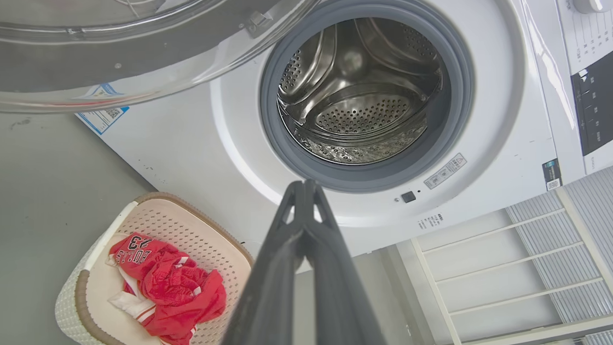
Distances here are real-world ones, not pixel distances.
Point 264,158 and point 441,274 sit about 162 centimetres from each other.
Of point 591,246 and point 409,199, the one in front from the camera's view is point 409,199.
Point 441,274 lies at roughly 167 centimetres from the camera.
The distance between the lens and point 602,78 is 37 centimetres.
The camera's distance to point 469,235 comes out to 162 centimetres.
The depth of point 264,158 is 53 centimetres.
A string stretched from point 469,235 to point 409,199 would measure 138 centimetres.
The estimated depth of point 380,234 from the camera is 58 centimetres.
